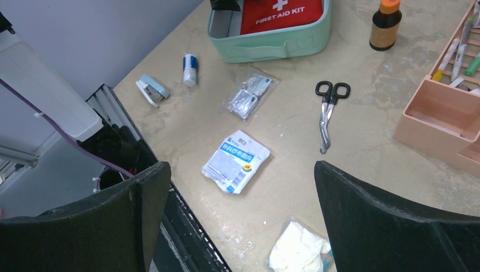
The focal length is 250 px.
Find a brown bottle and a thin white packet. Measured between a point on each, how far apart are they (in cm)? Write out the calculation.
Brown bottle: pixel (387, 17), depth ≈ 40.9 cm
Thin white packet: pixel (234, 164), depth ≈ 47.3 cm
Difference across the image ≈ 36.3 cm
Depth difference = 47.3 - 40.9 = 6.4 cm
Straight-line distance = √(difference across the image² + depth difference²) = √(36.3² + 6.4²) = 36.9 cm
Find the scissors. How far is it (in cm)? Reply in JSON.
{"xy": [330, 96], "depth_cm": 47.0}
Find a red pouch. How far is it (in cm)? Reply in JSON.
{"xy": [269, 14], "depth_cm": 57.0}
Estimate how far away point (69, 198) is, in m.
0.614
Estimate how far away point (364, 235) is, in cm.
8.8
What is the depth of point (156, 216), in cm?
12.5
